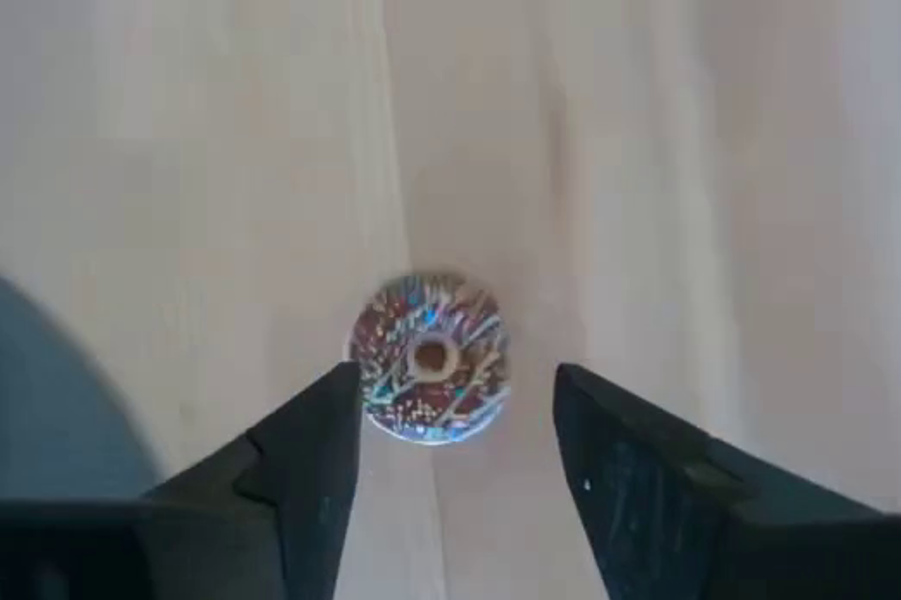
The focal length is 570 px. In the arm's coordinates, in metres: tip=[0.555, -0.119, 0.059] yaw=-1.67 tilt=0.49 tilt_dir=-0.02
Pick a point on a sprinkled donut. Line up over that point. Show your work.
Sprinkled donut: at (432, 359)
Where the gripper would land: (445, 398)
Gap right in the picture: about -0.003 m
Gap up in the picture: about 0.012 m
Picture right, in the arm's axes = (cos(yaw), sin(yaw)) = (cos(-1.67), sin(-1.67)) = (-0.099, -0.995)
Picture up, in the arm's axes = (-sin(yaw), cos(yaw)) = (0.995, -0.099)
Move = gap right * picture right + gap up * picture up = -0.003 * (-0.099, -0.995) + 0.012 * (0.995, -0.099) = (0.012, 0.002) m
Goal = tip + move = (0.555, -0.119) + (0.012, 0.002) = (0.567, -0.117) m
Distance to move = sqrt(0.012^2 + 0.002^2) = 0.012 m
Lined up before the move (within 0.02 m)? 0.012 < 0.02, so yes
